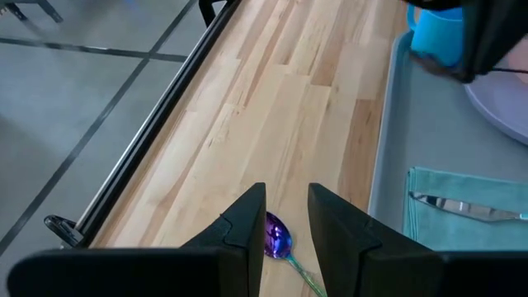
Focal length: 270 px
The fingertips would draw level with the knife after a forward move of seventeen centimetres.
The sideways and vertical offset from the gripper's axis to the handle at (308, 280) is four centimetres to the right and nineteen centimetres down.
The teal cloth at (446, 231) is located twenty-eight centimetres from the end effector's fingertips.
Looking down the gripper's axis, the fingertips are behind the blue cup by thirty-two centimetres.
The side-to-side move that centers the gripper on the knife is twenty-three centimetres to the right.
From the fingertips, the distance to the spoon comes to twenty-three centimetres.
